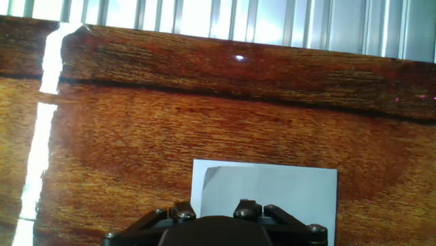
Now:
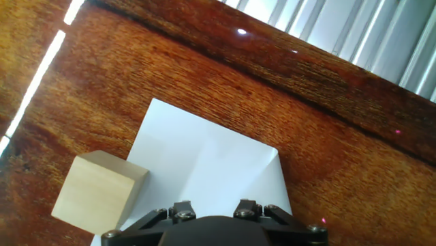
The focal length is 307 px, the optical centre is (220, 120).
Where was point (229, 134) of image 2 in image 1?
[284, 171]
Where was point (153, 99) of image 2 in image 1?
[194, 160]
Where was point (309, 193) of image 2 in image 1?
[386, 203]
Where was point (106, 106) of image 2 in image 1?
[149, 184]
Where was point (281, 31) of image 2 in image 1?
[298, 48]
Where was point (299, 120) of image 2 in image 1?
[350, 132]
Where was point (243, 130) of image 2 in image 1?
[297, 161]
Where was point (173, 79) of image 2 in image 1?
[207, 133]
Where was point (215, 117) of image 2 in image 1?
[263, 158]
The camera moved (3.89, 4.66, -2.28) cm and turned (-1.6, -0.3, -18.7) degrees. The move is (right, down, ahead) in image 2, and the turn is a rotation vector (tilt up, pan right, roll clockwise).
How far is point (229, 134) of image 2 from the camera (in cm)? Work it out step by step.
In image 1: (284, 171)
Lens distortion: small
Corrected for the turn = (284, 171) rotated by (1.6, 0.3, 18.7) degrees = (267, 180)
Disparity in y = 180 − 134 = 46 px
Pixels from centre = 180 − 120 = 60 px
Depth = (focal length × move down − pixels from centre × move ahead) ÷ disparity = (307 × 4.66 − 60 × (-2.28)) ÷ 46 = (1430.62 − (-136.8)) ÷ 46 = 1567.42 ÷ 46 = 34.1 cm
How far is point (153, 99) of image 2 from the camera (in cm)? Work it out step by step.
In image 1: (194, 160)
Lens distortion: small
Corrected for the turn = (194, 160) rotated by (1.6, 0.3, 18.7) degrees = (186, 141)
Disparity in y = 141 − 99 = 42 px
Pixels from centre = 141 − 120 = 21 px
Depth = (focal length × move down − pixels from centre × move ahead) ÷ disparity = (307 × 4.66 − 21 × (-2.28)) ÷ 42 = (1430.62 − (-47.88)) ÷ 42 = 1478.5 ÷ 42 = 35.2 cm
